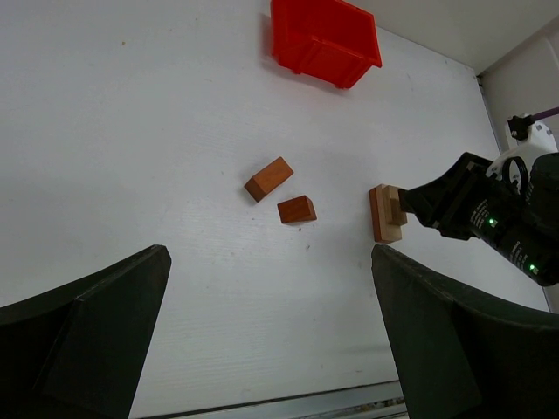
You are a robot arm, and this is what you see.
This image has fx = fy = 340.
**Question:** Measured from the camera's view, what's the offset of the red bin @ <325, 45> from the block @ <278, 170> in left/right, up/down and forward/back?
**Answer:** Right by 71 mm; up by 200 mm; forward by 65 mm.

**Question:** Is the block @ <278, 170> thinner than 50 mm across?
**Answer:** Yes.

